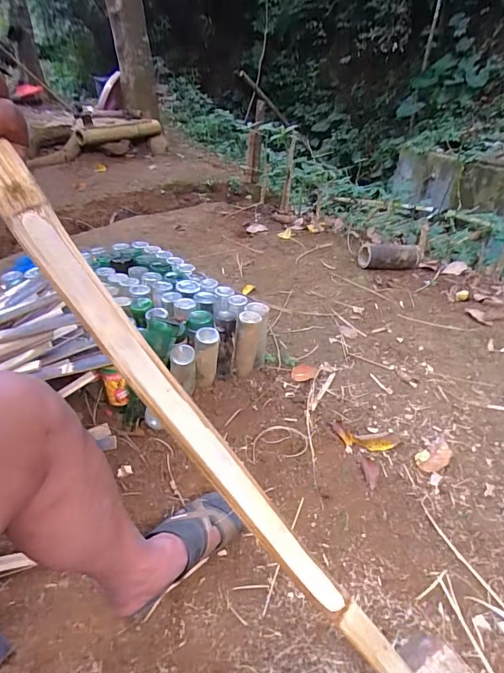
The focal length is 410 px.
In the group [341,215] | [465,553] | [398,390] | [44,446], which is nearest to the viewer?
[44,446]

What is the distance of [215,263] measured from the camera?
1792 millimetres

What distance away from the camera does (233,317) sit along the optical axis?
104.1cm

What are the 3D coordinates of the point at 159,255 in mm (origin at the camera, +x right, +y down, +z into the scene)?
(-300, -264, 1333)

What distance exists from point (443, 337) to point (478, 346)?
0.109 meters

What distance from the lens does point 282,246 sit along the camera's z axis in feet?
6.383

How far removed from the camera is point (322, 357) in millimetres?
1260

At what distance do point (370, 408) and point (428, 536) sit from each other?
0.343 m

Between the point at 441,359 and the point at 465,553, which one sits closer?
the point at 465,553

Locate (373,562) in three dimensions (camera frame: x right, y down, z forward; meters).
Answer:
(0.228, 0.423, 0.763)

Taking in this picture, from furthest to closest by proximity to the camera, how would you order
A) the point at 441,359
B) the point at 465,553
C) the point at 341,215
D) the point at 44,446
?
the point at 341,215 > the point at 441,359 > the point at 465,553 > the point at 44,446

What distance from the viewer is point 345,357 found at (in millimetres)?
1270

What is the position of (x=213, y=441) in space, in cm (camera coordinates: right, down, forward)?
(-3.2, 8.8, 34.0)

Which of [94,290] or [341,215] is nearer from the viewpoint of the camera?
[94,290]

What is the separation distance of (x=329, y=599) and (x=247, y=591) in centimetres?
39.0

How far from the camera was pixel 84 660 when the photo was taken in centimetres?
63.6

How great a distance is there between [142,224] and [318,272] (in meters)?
0.960

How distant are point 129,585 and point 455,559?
1.973ft

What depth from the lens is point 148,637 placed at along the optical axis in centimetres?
66.3

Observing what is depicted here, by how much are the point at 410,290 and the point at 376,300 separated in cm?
21.1

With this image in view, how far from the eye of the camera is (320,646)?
0.661m

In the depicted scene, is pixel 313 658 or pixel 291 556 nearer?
pixel 291 556

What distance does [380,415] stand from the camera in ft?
3.473
